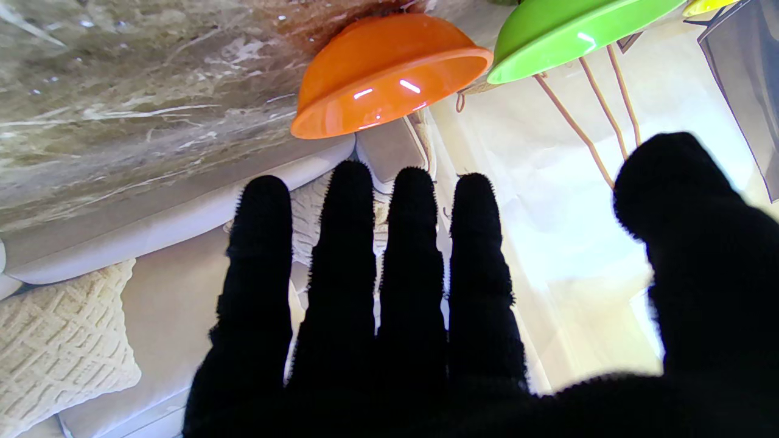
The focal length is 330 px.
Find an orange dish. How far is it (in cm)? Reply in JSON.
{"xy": [377, 78], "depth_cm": 17.4}
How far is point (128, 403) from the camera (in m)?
0.44
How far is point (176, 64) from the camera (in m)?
0.19
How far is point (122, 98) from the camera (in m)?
0.20
